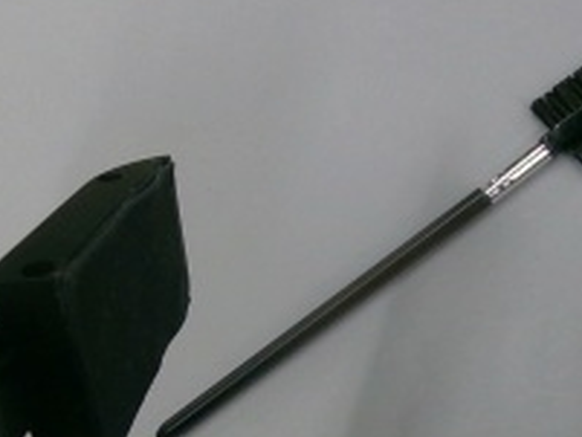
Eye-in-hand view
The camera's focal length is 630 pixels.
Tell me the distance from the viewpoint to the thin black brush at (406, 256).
~171 millimeters

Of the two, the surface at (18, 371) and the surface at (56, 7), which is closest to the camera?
the surface at (18, 371)

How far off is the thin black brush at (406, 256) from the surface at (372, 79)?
~55 millimeters

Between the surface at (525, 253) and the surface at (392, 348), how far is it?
~44 millimeters

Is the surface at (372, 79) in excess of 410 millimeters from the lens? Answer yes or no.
no

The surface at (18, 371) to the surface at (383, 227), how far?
~115 millimeters

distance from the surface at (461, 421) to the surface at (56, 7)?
~196 millimeters

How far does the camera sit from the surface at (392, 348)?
~167 millimeters

